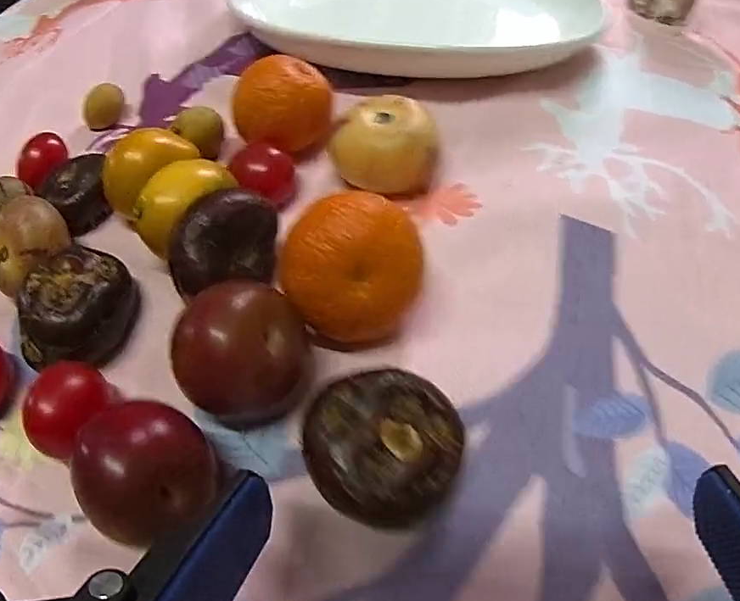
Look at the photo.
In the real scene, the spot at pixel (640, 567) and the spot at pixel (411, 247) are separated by 11.5cm, point to point.
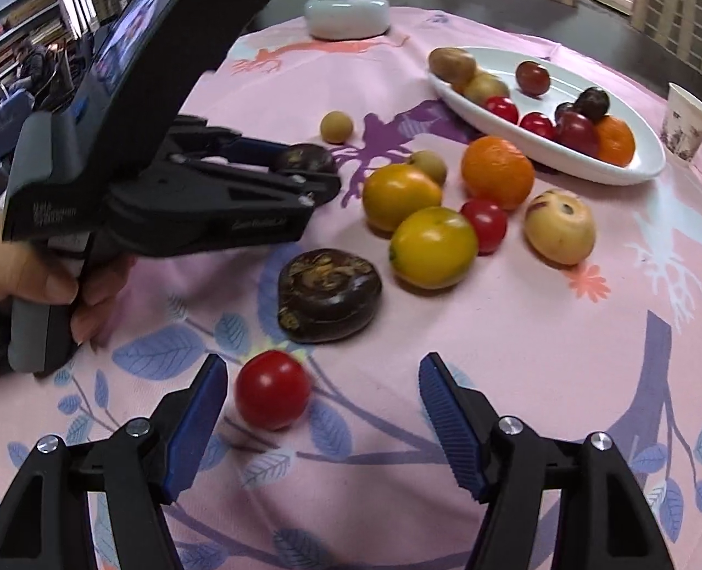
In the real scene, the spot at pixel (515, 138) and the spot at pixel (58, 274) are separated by 27.2cm, point to point.
